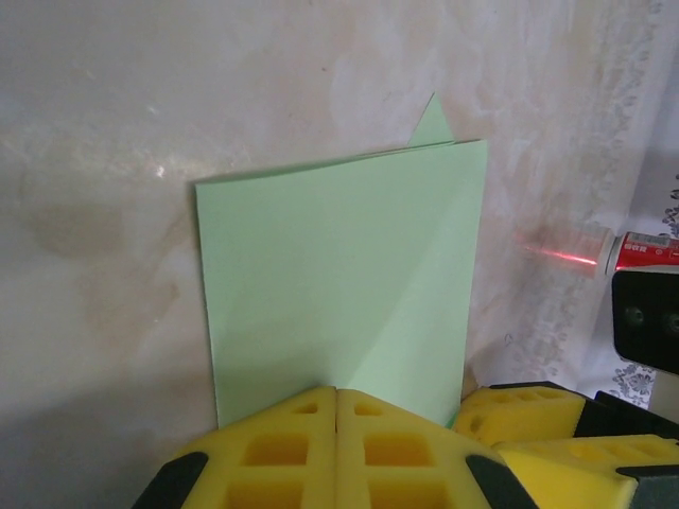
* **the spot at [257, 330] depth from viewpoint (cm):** 7
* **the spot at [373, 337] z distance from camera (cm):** 11
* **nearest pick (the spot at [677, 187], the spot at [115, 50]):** spot at [115, 50]
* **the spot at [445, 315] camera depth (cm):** 14
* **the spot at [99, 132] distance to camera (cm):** 5
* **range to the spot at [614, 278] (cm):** 19
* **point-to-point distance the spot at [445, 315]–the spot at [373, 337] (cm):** 4
